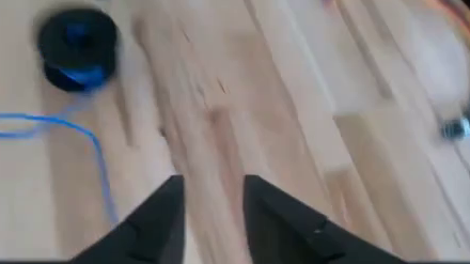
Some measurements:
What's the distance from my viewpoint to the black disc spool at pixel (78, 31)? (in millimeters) 285 millimeters
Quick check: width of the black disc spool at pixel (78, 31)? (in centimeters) 5.9 centimeters
